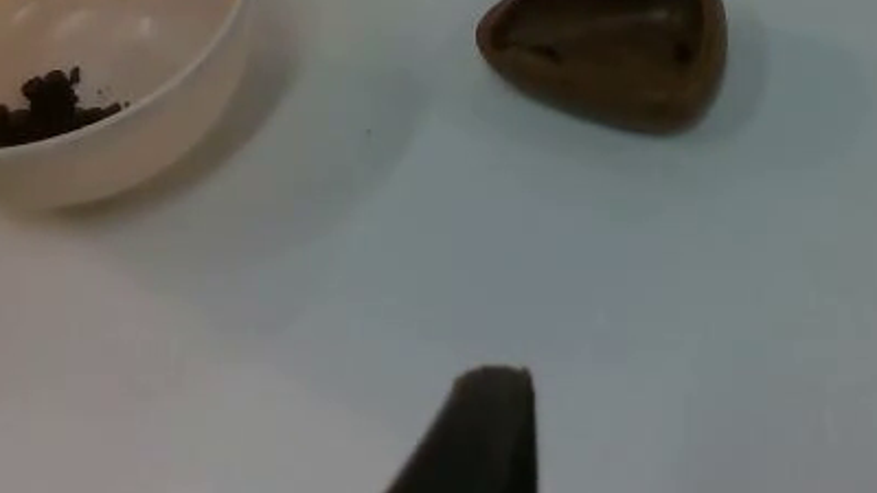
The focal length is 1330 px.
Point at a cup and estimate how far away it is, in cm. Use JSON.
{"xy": [610, 40], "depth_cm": 51.7}
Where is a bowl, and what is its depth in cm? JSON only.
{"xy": [66, 27], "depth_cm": 53.4}
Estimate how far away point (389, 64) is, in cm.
52.8
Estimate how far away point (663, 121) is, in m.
0.49
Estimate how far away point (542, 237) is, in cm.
47.0
